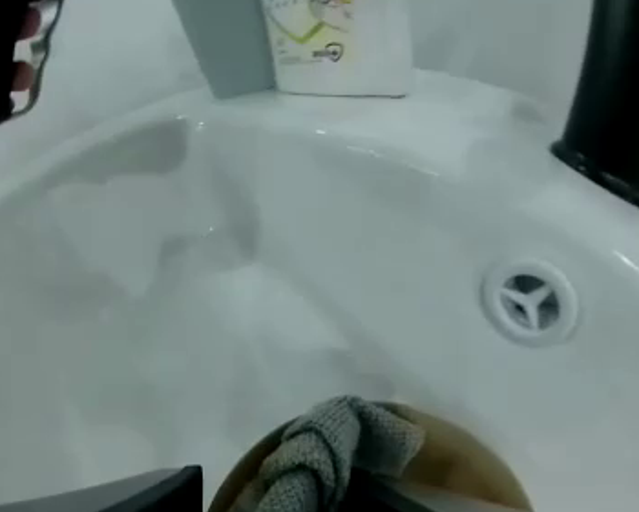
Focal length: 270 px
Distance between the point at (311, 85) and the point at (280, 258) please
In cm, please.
10.7 centimeters.
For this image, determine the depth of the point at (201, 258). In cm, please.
20.7 centimeters.
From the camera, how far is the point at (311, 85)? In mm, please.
158 millimeters.
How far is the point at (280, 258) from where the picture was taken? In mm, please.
180 millimeters.
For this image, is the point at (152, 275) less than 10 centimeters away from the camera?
No.
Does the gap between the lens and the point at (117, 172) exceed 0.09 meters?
Yes.
